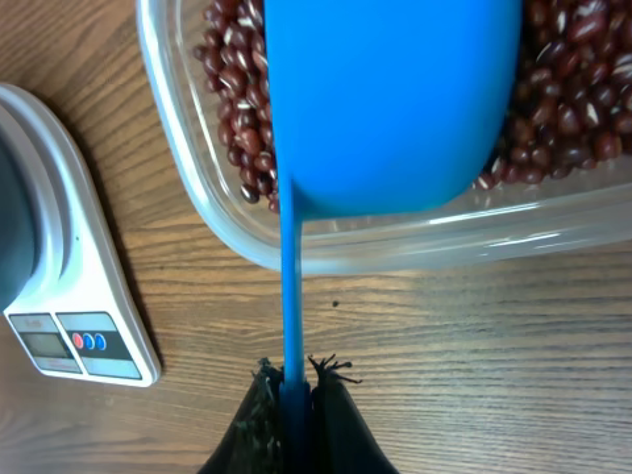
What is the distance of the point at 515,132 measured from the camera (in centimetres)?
11.7

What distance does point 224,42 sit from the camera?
0.136m

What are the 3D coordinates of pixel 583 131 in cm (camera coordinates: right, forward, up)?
(6.9, 11.0, 2.7)

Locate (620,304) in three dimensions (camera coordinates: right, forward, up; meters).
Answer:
(0.112, 0.157, -0.025)

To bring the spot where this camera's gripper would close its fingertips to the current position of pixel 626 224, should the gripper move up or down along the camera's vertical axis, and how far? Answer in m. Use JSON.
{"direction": "up", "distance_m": 0.037}

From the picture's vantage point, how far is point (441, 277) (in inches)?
7.33

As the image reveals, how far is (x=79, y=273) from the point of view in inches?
10.86

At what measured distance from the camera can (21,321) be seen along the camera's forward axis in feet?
1.114

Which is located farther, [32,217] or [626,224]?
[32,217]

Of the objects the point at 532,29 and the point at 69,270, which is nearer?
the point at 532,29

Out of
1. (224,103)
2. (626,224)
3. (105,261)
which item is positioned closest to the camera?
(626,224)

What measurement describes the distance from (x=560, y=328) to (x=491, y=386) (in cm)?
4.1

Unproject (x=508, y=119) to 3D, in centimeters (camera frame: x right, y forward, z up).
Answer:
(5.4, 11.9, 3.3)

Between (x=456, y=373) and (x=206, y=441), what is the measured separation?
19.7cm

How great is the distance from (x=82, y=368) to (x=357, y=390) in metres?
0.226

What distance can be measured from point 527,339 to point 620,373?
34mm

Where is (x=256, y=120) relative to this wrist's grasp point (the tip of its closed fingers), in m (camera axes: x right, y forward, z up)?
(-0.018, 0.043, 0.072)

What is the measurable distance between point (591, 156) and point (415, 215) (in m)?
0.047

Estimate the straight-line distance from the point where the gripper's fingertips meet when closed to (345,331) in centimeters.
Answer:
12.5

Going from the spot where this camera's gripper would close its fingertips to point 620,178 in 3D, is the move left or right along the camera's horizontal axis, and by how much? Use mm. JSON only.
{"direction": "right", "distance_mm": 80}

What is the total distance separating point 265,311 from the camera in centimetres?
24.0

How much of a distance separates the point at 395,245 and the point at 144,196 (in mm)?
196

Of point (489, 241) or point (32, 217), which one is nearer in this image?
point (489, 241)

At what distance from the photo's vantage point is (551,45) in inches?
4.57

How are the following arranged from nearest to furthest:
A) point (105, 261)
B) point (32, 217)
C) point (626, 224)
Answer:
point (626, 224), point (32, 217), point (105, 261)

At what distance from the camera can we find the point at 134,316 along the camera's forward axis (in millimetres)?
282

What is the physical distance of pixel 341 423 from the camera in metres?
0.067
